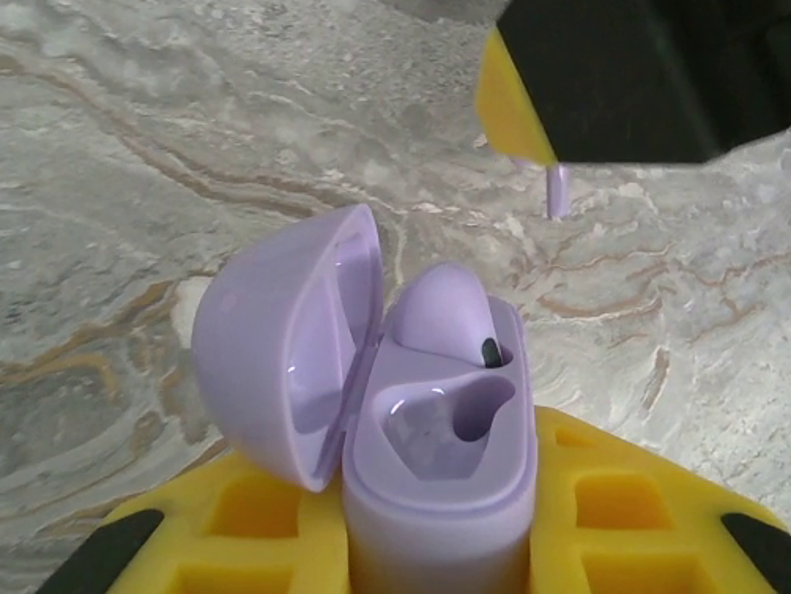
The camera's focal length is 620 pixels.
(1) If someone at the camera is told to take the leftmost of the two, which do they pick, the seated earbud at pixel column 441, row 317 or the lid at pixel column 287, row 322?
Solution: the lid
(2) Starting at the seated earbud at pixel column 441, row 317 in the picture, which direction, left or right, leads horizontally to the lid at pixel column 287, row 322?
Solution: left
